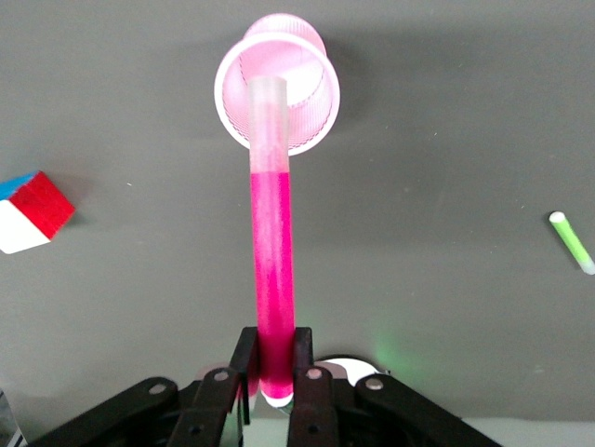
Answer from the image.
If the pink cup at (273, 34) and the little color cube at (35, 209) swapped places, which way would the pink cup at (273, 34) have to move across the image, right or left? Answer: Left.
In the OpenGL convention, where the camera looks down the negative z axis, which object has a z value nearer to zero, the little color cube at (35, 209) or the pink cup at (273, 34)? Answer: The pink cup.
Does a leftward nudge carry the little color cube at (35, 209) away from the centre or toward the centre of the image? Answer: Away from the centre.
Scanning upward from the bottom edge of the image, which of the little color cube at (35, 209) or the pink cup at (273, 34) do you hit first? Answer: The little color cube.
